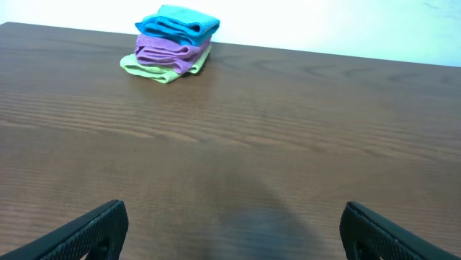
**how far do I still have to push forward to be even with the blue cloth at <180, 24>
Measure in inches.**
Around 14.5 in.

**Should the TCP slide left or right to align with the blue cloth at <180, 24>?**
Left.

